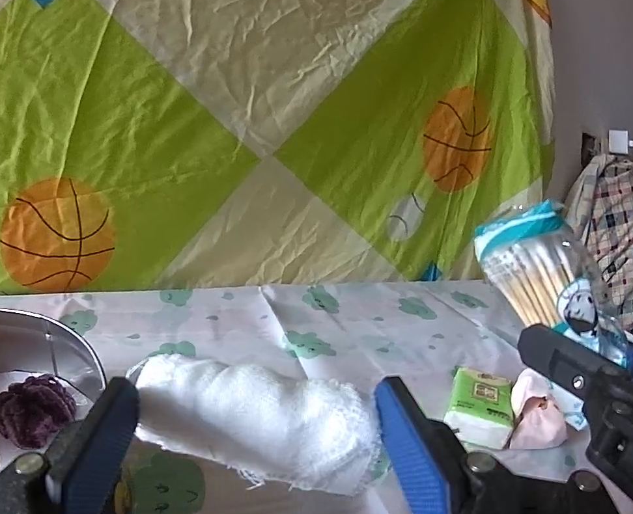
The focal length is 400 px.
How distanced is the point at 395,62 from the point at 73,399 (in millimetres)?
514

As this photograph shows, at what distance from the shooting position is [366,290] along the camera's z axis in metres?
0.53

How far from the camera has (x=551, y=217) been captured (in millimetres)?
126

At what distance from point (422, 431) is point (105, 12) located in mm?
459

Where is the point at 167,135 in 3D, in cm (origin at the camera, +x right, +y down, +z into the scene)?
(-15.7, -13.4, 39.5)

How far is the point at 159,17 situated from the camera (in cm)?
35.0

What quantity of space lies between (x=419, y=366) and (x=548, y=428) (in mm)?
143

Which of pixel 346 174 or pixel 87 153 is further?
pixel 346 174

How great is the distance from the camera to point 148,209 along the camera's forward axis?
0.42 meters

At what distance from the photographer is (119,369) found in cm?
29.6

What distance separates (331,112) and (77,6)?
1.062 ft

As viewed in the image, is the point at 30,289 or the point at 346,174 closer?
the point at 30,289

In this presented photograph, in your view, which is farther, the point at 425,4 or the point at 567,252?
the point at 425,4

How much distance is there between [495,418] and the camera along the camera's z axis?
0.24 meters

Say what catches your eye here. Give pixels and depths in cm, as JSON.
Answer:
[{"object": "round metal tin", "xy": [71, 336], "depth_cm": 21.6}, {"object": "cloud-print tablecloth", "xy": [332, 317], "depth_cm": 44.5}, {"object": "rolled white towel", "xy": [260, 424], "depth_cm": 10.6}, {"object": "green tissue pack", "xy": [478, 405], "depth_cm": 25.2}]

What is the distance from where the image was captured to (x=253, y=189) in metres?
0.47

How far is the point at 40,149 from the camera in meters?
0.34

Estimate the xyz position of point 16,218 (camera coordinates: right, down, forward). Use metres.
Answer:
(-0.331, -0.049, 0.352)
